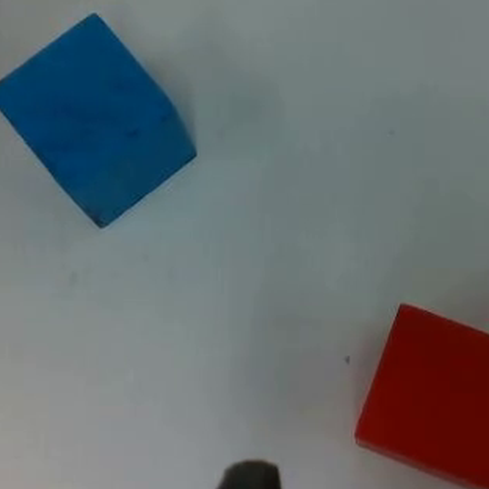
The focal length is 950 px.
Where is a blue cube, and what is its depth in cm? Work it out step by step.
Location: (93, 119)
Edges: (41, 50), (152, 190)
Apparent span = √((152 - 41)² + (190 - 50)²) = 179 px
Real span ≈ 6.6 cm
Distance = focal length · real span / apparent span = 950 · 6.6 / 179 = 35.0 cm
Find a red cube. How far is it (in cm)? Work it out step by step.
Location: (449, 398)
Edges: (422, 469), (474, 328)
Apparent span = √((474 - 422)² + (469 - 328)²) = 150 px
Real span ≈ 4.9 cm
Distance = focal length · real span / apparent span = 950 · 4.9 / 150 = 31.0 cm
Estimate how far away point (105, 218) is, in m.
0.38
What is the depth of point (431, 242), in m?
0.37
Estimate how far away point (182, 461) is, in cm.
35.6
